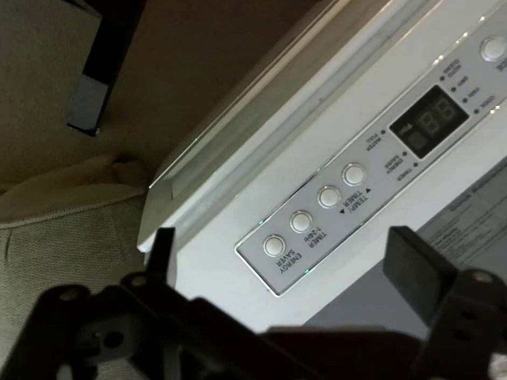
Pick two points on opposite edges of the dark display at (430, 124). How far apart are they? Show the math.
Real span ≈ 3.0 cm
Opposite edges: (413, 105), (444, 138)
Span in pixels = √((444 − 413)² + (138 − 105)²) = 45 px
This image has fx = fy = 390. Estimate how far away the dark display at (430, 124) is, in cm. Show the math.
Depth = focal length × real span / span in pixels = 390 × 3.0 / 45 = 26.0 cm
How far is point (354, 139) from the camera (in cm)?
26.9
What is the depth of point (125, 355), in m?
0.12
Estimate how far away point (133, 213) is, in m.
0.47
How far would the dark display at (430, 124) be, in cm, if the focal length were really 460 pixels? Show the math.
Depth = focal length × real span / span in pixels = 460 × 3.0 / 45 = 30.7 cm
